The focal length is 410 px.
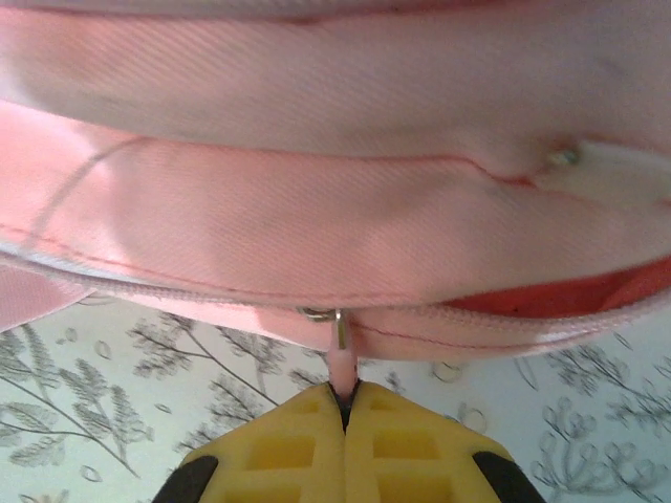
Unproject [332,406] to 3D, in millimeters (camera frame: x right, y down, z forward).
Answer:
(-1, 30, 80)

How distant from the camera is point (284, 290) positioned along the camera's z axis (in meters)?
0.074

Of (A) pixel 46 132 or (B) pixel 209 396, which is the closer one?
(A) pixel 46 132

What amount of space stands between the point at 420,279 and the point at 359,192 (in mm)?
19

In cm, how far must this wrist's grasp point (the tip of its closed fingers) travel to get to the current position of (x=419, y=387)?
4.1

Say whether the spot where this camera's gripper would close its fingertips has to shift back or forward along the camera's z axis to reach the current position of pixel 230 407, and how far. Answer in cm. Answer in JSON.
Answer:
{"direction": "forward", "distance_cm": 3.4}

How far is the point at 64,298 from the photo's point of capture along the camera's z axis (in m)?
0.138

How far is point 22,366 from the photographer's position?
135mm

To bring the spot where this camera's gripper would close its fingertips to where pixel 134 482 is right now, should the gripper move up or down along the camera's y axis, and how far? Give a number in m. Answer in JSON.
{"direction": "down", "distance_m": 0.034}

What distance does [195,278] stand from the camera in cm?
7.5

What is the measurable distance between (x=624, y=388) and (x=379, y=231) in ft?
0.349

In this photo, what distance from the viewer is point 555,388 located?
12.4 cm

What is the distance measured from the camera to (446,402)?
125 mm

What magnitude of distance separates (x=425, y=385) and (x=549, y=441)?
0.039 metres

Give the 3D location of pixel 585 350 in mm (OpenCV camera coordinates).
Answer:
(77, 31, 127)

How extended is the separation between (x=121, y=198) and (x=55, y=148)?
0.054 feet

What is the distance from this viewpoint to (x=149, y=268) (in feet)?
0.247

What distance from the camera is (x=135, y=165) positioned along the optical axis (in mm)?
72

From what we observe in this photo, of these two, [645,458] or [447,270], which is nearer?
[447,270]

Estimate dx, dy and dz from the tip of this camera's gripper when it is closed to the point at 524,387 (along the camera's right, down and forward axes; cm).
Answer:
(5.6, 0.6, 3.2)

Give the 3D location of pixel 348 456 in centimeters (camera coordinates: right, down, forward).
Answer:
(0.2, 3.2, 6.3)

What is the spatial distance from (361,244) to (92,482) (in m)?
0.117

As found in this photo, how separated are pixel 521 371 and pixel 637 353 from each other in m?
0.037

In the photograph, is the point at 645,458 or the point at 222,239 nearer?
the point at 222,239

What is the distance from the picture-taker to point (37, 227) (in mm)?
76
